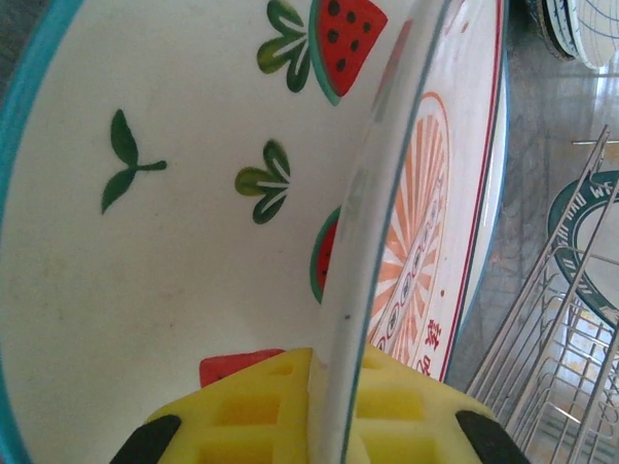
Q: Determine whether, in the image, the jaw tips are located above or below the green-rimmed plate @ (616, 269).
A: Below.
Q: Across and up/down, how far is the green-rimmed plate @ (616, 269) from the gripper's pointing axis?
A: Right 21.1 cm; down 9.0 cm.
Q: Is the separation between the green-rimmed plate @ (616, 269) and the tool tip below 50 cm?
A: Yep.
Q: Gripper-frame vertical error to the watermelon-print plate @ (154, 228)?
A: Up 2.8 cm.
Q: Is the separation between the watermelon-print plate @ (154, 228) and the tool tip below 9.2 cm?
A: Yep.
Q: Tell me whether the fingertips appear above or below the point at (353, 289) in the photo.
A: Below.
